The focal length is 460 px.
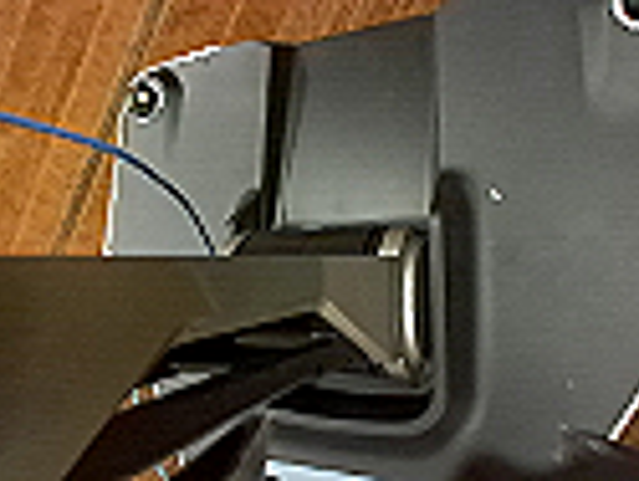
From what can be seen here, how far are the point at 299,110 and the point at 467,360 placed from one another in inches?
12.97

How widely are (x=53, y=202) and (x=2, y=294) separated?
3.557 ft

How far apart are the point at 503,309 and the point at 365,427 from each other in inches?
5.77

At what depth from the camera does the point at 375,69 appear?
488 mm

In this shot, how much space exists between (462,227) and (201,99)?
34.1 centimetres

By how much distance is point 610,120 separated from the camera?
35.4cm

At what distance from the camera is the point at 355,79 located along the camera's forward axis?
0.501 metres

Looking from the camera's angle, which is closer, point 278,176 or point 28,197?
point 278,176

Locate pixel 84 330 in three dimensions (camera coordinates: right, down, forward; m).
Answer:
(-0.064, 0.025, 0.132)

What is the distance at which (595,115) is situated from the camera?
359 millimetres

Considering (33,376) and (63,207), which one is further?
(63,207)

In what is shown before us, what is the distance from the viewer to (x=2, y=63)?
112.8 cm

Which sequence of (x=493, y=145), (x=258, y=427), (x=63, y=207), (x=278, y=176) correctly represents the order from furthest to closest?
(x=63, y=207), (x=278, y=176), (x=493, y=145), (x=258, y=427)

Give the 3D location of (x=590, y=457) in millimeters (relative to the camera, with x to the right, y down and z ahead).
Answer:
(52, 42, 86)

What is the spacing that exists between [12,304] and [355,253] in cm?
23.9

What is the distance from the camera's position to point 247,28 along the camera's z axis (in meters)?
0.845

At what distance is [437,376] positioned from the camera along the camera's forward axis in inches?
14.15

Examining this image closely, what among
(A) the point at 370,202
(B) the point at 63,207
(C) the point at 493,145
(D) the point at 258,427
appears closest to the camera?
(D) the point at 258,427

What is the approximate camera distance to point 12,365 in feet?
0.377

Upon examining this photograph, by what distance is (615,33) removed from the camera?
35.9 centimetres

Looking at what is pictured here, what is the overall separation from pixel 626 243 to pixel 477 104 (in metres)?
0.166

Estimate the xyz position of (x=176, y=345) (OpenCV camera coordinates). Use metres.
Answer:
(-0.049, 0.036, 0.163)

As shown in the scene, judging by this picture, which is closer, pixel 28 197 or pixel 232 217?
pixel 232 217
